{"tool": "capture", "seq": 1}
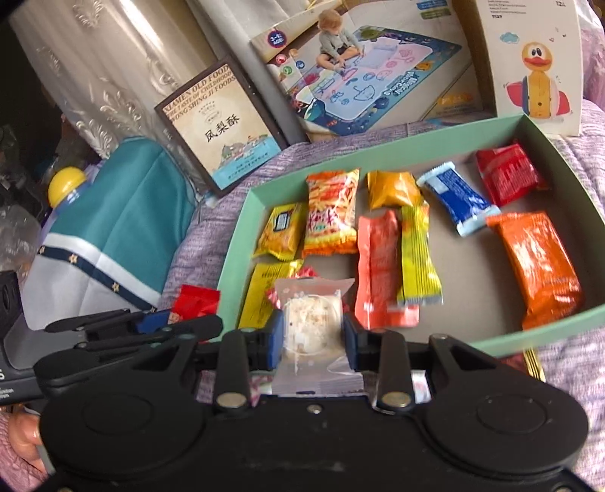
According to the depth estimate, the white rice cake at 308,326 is thirteen centimetres from the camera.
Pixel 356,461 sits four centimetres from the camera.
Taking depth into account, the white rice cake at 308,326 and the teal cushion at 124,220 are forty-four centimetres apart.
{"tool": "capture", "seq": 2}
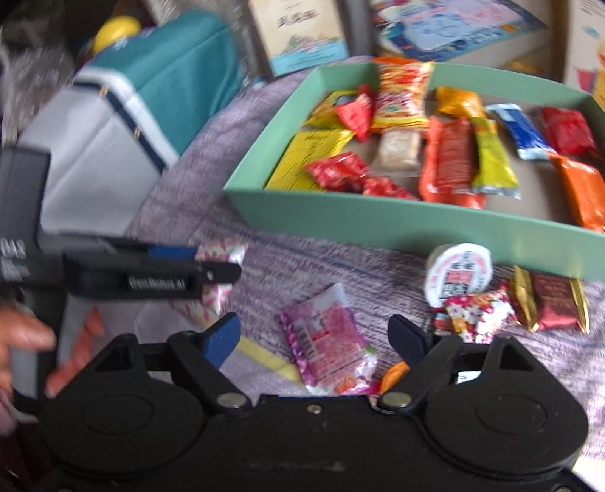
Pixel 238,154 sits thirty-five centimetres from the camera.
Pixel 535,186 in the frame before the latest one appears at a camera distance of twenty-two centimetres.
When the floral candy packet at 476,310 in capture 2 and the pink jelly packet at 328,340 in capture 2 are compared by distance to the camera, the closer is the floral candy packet.
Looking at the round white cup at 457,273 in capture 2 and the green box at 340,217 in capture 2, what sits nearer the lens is the round white cup.
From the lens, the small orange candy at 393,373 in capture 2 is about fifteen centimetres away.
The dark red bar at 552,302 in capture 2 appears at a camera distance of fourteen centimetres.
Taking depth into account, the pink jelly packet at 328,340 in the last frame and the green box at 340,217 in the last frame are eight centimetres apart.
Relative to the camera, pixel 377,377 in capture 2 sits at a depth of sixteen centimetres.
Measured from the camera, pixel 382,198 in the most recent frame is seventeen centimetres away.
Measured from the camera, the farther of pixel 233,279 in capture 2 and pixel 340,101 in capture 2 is pixel 340,101 in capture 2.
